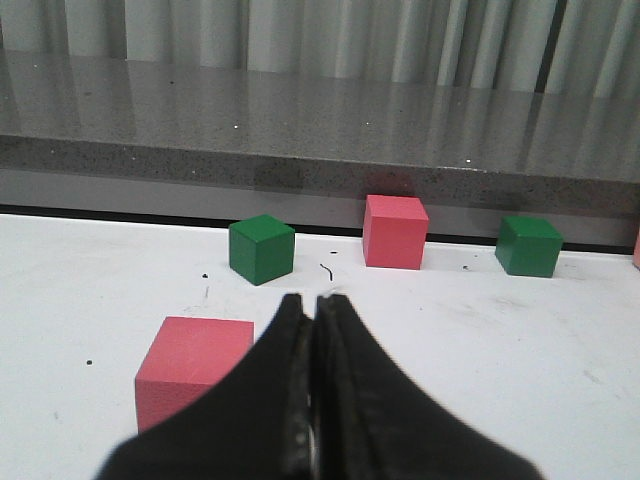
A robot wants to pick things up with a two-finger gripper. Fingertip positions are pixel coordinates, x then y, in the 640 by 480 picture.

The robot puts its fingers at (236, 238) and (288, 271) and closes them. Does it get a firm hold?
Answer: Yes

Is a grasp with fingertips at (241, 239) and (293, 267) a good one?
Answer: Yes

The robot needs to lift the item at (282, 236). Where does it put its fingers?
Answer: [[222, 254], [299, 251]]

